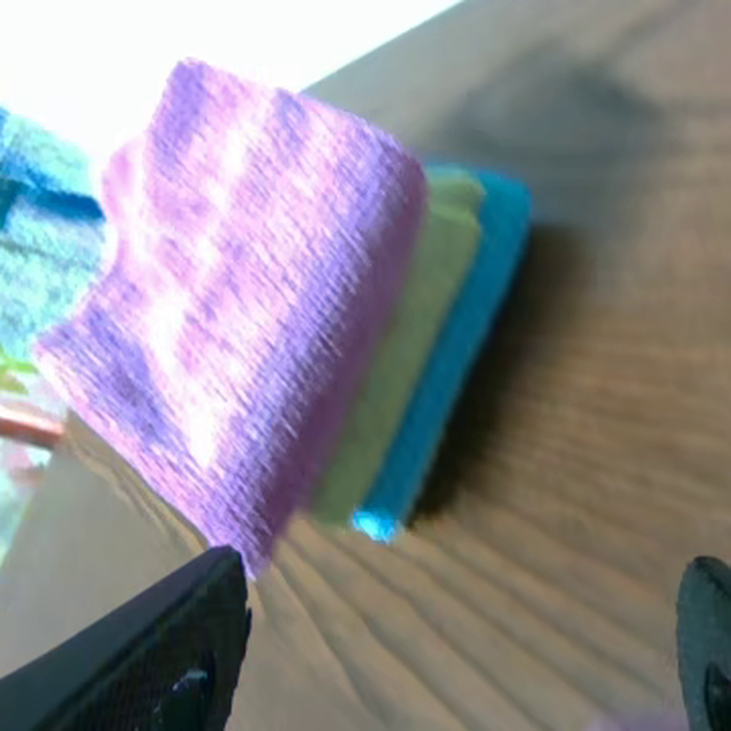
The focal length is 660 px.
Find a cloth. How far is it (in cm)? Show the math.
Location: (208, 356)
Opposite edges: (146, 479), (309, 100)
Apparent size = sqrt((309 - 146)**2 + (479 - 100)**2) = 413 px
Physical size ~ 12.1 cm
Depth = focal length * physical size / apparent size = 660 * 12.1 / 413 = 19.3 cm
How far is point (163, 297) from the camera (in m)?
0.217
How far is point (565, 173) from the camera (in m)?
0.254
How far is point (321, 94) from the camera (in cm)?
50.2
